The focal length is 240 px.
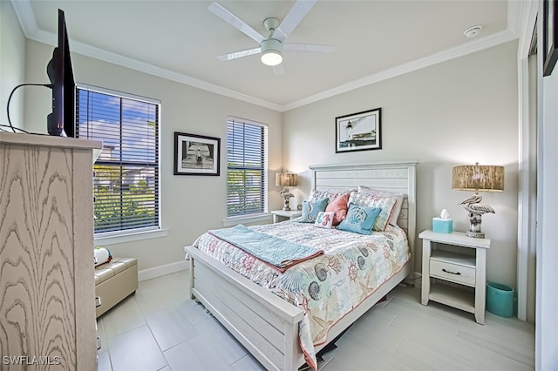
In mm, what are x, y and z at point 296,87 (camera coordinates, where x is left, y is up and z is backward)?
(-269, 1555, -3832)

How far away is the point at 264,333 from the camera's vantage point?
1642 millimetres

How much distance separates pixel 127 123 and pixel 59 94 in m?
2.51

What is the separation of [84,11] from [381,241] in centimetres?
346

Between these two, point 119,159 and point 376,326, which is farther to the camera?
point 119,159

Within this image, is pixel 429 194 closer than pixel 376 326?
No

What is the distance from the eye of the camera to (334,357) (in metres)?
1.78

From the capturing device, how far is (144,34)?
245cm

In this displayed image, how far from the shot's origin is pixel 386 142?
11.0 ft

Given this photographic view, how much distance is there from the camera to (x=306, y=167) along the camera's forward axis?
14.4 ft

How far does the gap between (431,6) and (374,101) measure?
1.45 meters

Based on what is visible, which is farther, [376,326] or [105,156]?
[105,156]

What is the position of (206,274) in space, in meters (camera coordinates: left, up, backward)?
(0.71, -0.87, -2.34)

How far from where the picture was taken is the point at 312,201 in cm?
352

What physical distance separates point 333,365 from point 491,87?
3.07 meters

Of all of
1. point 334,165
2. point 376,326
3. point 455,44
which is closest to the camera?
point 376,326

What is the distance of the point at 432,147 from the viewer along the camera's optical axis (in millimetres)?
2947

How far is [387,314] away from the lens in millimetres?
2346

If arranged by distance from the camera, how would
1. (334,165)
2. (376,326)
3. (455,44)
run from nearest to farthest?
(376,326)
(455,44)
(334,165)

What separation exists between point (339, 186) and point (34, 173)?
3463 mm

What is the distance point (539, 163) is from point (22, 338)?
220 cm

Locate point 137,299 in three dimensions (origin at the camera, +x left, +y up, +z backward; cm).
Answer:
(154, -124, -263)

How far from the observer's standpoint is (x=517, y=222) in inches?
93.5
